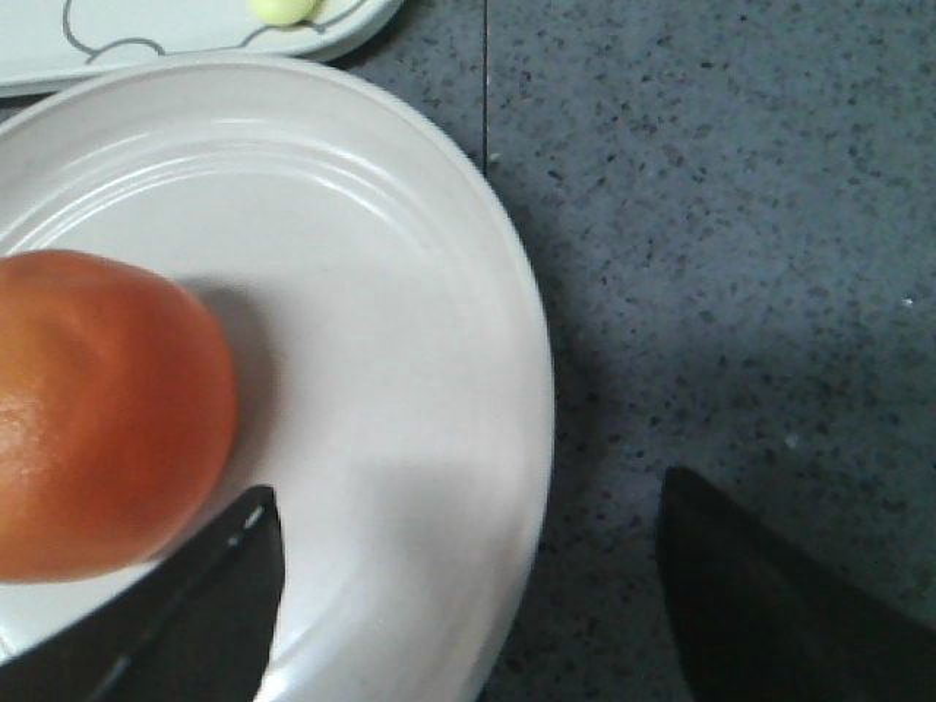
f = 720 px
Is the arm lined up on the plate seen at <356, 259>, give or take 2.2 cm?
no
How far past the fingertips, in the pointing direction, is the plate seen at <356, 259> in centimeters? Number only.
8.4
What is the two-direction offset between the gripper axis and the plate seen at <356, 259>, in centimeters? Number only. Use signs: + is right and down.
-3.2, -2.3
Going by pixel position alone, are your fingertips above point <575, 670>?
yes
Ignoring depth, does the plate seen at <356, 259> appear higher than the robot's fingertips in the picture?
yes
